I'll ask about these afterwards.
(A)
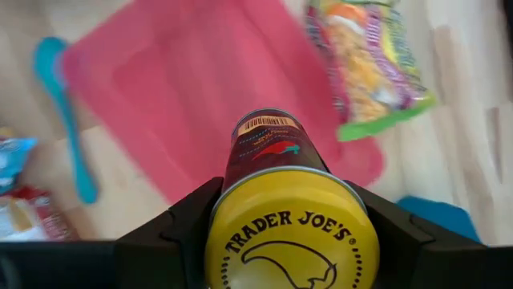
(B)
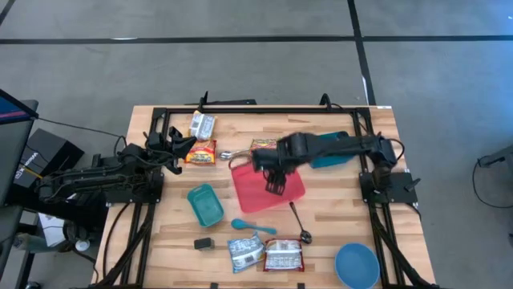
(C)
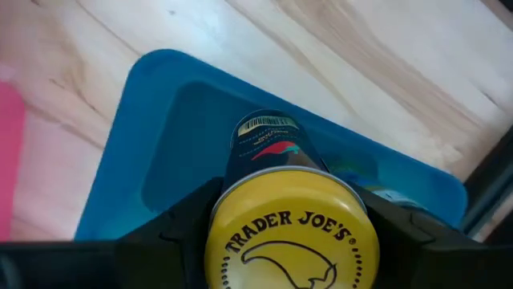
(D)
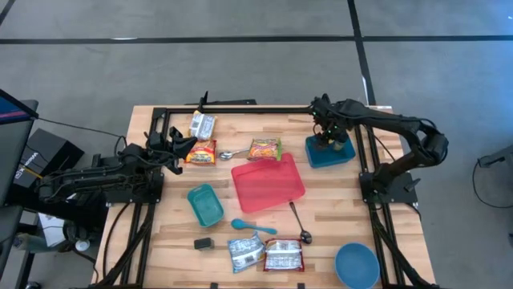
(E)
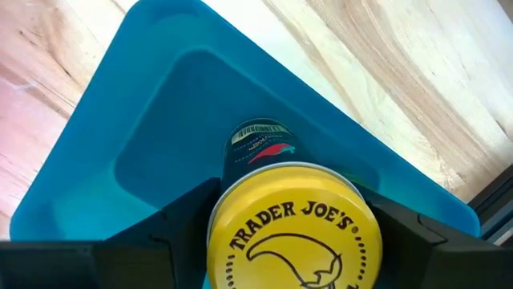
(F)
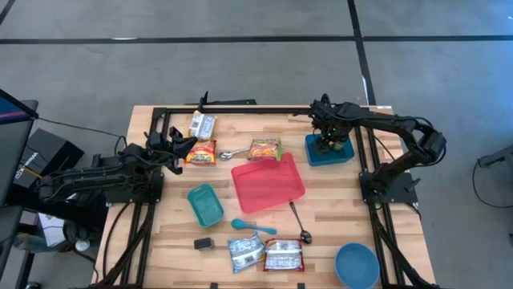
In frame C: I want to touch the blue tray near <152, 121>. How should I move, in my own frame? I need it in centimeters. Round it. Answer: left: 8, up: 1, forward: 8
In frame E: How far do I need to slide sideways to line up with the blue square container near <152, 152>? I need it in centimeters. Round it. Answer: left: 8
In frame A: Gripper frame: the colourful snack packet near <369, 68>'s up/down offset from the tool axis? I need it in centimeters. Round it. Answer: up: 4
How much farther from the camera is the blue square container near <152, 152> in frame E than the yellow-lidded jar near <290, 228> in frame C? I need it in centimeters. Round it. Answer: 11
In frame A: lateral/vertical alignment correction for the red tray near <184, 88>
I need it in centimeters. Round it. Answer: left: 9, up: 1
